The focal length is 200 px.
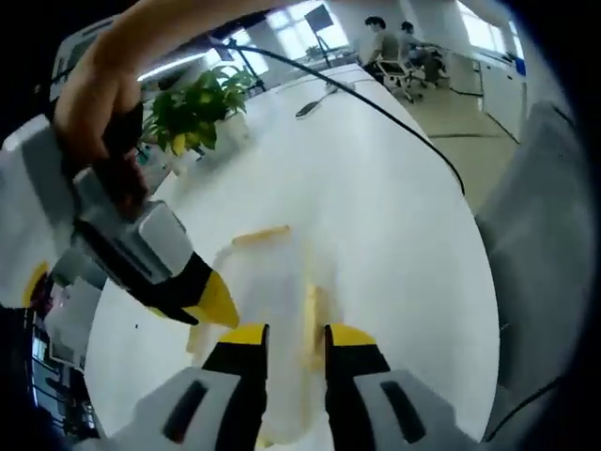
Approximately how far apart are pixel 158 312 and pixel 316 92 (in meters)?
0.95

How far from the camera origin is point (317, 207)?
284mm

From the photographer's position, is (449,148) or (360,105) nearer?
(360,105)

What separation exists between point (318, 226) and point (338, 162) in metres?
0.14

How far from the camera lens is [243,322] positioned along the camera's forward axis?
0.22 metres

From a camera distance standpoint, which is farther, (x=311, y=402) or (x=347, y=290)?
(x=347, y=290)

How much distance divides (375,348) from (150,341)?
0.39 m

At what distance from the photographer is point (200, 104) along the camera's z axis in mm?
418

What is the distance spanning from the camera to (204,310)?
9.8 cm

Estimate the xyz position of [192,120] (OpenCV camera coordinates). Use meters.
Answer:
(-0.295, -0.315, 0.431)

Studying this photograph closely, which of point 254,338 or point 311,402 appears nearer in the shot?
point 254,338

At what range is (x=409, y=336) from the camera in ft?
0.46

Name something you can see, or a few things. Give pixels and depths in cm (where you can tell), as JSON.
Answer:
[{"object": "white table", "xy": [394, 236], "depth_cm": 20.7}, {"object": "clear plastic container", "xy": [272, 282]}, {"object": "potted plant", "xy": [197, 108], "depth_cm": 42.1}, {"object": "black cable", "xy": [376, 103]}]

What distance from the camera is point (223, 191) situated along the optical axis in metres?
0.45

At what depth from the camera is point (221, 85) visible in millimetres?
434

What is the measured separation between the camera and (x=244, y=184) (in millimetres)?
417

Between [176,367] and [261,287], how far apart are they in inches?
7.71

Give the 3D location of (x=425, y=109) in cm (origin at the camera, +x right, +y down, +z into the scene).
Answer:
(154.8, -149.4, 166.1)
